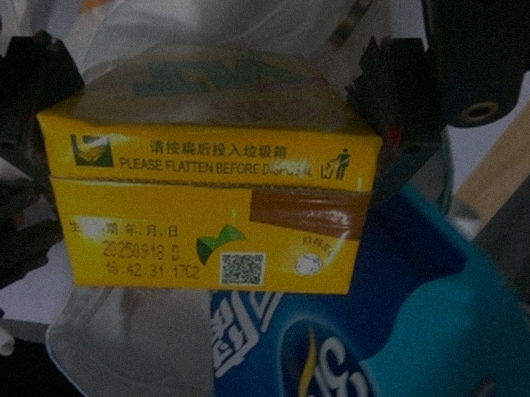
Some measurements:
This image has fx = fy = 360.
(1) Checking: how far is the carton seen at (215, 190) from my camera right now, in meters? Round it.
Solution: 0.07 m
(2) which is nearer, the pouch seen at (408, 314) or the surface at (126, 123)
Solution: the surface at (126, 123)
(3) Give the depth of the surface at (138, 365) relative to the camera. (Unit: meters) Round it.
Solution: 0.24 m
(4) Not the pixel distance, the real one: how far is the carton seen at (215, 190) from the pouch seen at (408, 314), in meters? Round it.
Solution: 0.07 m
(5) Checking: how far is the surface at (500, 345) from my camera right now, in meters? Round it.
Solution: 0.09 m
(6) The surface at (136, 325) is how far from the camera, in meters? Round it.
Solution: 0.27 m
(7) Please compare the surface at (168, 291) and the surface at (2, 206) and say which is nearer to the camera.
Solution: the surface at (2, 206)
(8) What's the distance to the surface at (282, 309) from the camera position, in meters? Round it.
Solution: 0.16 m
